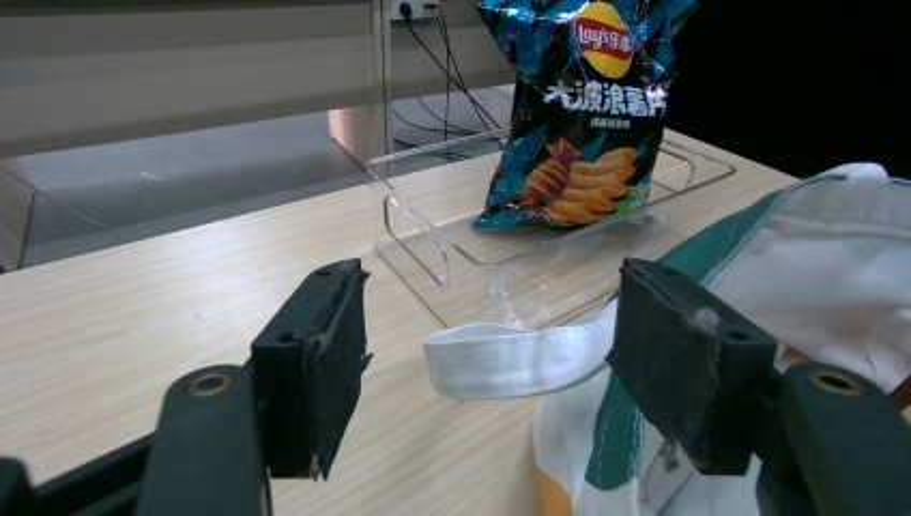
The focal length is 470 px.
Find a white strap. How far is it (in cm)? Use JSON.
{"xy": [490, 360], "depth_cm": 18.1}
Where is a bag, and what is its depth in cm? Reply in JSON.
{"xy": [802, 261], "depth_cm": 26.2}
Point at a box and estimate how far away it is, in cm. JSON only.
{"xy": [523, 276], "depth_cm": 28.1}
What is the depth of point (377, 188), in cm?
33.8
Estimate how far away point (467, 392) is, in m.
0.188
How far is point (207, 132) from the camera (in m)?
2.091
